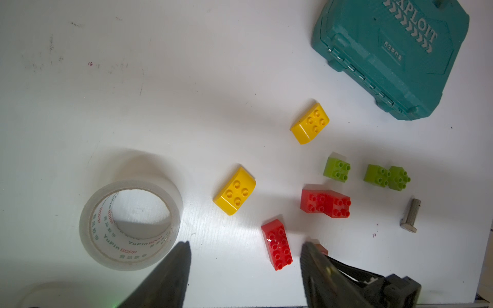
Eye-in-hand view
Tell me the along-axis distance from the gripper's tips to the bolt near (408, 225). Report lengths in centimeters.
Approx. 18.6 centimeters.

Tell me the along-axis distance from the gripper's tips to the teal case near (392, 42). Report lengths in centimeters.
Approx. 23.4 centimeters.

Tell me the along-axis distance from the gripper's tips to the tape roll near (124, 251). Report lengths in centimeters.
Approx. 6.5 centimeters.

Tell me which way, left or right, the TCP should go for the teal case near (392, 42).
Right.

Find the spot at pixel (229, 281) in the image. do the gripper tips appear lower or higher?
Higher.

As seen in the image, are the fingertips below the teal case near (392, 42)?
Yes.

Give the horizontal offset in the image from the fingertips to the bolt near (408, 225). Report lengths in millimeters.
Right 328 millimeters.

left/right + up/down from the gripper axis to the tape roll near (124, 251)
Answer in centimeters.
Left 13.9 centimeters and down 9.3 centimeters.

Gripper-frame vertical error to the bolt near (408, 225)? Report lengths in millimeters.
Down 189 millimeters.

